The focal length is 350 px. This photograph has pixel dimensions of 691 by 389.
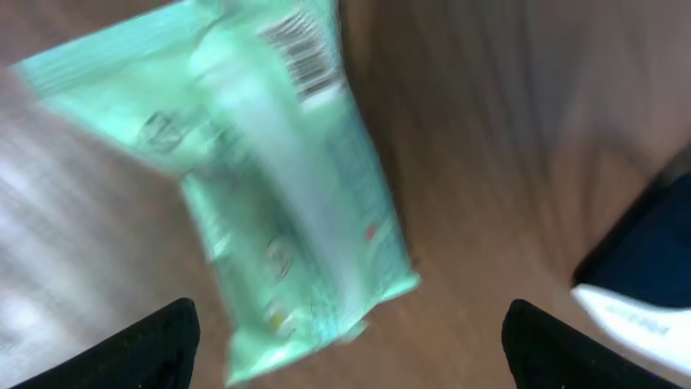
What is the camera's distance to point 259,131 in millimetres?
112

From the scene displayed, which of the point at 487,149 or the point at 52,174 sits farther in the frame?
the point at 487,149

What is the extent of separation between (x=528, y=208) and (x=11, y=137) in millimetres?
207

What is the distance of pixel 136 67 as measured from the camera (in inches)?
3.92

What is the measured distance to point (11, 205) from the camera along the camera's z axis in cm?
10.4

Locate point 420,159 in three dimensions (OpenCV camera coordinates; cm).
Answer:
(3.1, -1.5, 14.9)

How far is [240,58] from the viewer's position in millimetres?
106

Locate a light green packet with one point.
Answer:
(283, 185)

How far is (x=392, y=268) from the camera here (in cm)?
15.5

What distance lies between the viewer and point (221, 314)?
13.8cm

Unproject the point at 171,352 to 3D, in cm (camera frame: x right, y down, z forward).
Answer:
(-4.3, 3.8, 8.3)

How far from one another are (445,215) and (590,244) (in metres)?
0.111

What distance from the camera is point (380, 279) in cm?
15.0

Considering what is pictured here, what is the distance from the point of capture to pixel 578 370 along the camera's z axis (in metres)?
0.063

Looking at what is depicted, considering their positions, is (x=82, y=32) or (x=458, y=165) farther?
(x=458, y=165)

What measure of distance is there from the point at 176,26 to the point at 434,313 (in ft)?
0.541

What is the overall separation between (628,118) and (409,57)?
138 mm

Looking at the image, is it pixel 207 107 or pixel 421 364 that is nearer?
pixel 207 107
